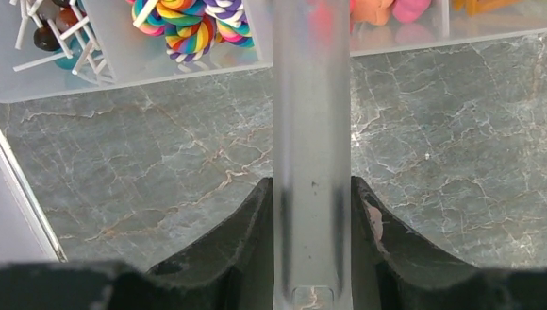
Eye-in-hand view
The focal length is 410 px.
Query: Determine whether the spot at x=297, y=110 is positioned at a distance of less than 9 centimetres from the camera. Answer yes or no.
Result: No
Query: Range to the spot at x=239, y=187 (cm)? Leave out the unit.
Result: 27.4
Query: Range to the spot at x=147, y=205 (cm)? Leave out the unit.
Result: 30.5
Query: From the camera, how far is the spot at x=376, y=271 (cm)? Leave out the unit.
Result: 6.9
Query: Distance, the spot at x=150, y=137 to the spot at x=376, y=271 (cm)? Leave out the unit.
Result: 22.8
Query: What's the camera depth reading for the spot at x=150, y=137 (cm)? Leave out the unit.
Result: 27.3
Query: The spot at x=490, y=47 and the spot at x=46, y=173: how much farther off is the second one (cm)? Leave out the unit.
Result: 13.0
